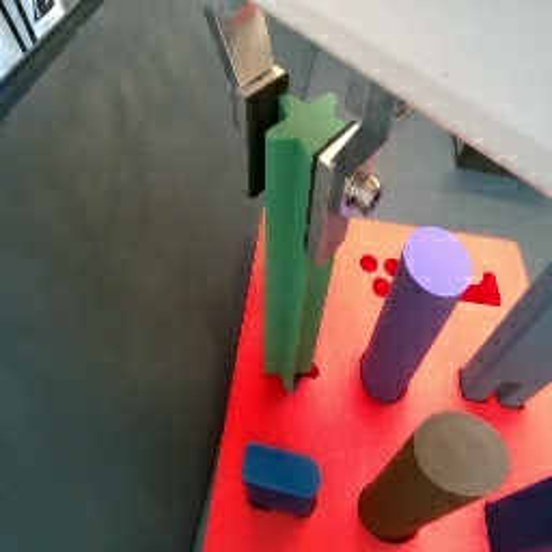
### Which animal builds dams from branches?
The beaver

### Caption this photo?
Gripper holding a green star-shaped peg

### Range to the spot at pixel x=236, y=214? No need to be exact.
It's roughly 33 centimetres from the lens.

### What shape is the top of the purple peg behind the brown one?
Round

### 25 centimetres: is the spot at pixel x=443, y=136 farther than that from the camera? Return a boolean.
true

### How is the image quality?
The image is fairly bright but low in resolution and a little soft.

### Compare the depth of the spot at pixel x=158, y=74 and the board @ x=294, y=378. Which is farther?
The spot at pixel x=158, y=74 lies farther out.

